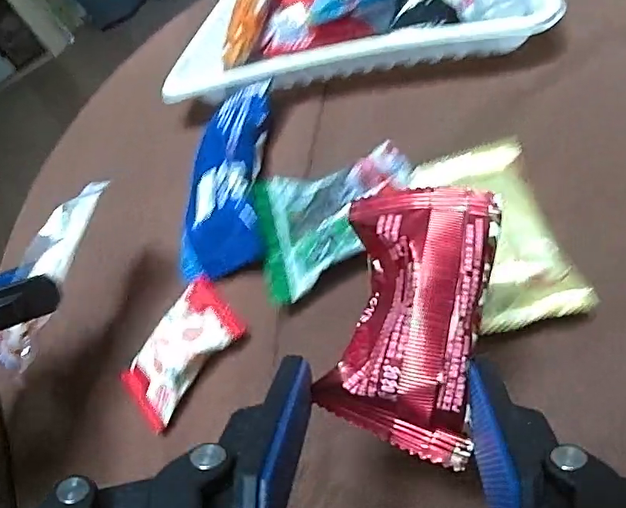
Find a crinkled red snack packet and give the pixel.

(424, 302)

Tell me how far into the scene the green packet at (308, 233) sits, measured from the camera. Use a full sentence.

The green packet at (308, 233) sits 21.9 cm from the camera.

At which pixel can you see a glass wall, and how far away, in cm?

I can't answer that: there isn't a glass wall in the photo.

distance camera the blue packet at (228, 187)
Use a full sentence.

From where the picture was taken, the blue packet at (228, 187) is about 23.3 cm away.

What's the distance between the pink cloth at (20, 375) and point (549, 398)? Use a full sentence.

I don't see a pink cloth.

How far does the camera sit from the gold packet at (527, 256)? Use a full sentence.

The photo places the gold packet at (527, 256) at a depth of 16.8 cm.

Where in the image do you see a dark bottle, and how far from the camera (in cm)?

No dark bottle in view, so I can't say.

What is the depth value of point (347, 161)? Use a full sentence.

Point (347, 161) appears at a camera distance of 25.1 cm.

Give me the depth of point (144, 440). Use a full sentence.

From where the picture was taken, point (144, 440) is about 21.3 cm away.

